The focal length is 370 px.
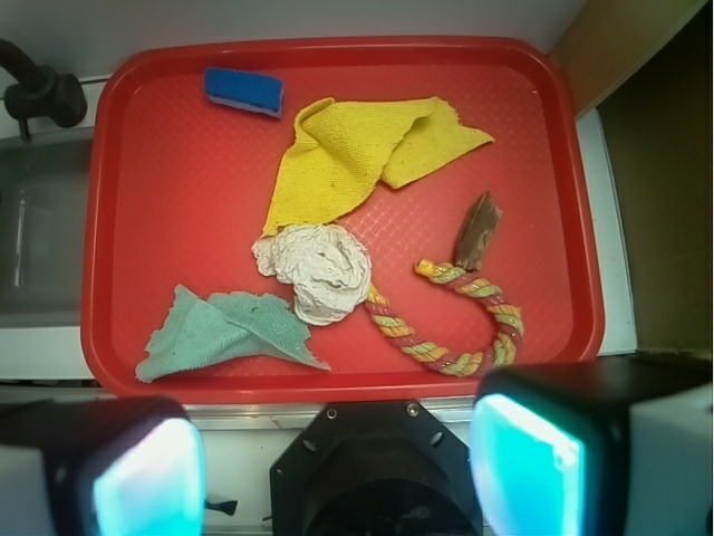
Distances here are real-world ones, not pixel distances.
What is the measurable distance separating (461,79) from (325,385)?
0.967ft

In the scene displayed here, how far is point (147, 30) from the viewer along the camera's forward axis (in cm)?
30.2

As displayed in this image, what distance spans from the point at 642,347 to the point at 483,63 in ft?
0.95

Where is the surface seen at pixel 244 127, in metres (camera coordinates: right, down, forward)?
(-0.082, -0.127, 0.317)

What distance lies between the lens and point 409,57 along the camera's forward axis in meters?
0.33

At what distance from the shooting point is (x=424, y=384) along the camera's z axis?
10.68 inches

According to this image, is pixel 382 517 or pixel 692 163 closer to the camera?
pixel 382 517

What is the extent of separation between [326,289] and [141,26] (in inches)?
11.03

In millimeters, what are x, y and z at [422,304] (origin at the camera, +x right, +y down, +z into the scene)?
(66, 25, 294)

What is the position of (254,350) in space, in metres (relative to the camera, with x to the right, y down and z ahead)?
(-0.065, 0.059, 0.282)

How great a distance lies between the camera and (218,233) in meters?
0.30

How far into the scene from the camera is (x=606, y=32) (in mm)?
260

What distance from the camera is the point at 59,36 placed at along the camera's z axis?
0.29 meters

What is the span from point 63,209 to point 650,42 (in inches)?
18.67

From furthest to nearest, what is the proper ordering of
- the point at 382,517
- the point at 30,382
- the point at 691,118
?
1. the point at 30,382
2. the point at 691,118
3. the point at 382,517

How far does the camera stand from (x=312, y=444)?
0.839ft

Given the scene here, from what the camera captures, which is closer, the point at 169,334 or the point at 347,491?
the point at 347,491

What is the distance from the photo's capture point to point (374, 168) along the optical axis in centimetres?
28.5

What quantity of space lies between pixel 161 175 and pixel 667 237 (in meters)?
0.41

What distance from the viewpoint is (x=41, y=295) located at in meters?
0.30

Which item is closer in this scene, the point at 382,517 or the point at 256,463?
the point at 382,517

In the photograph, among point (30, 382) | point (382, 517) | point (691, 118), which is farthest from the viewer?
point (30, 382)

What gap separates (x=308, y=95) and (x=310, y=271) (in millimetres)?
171
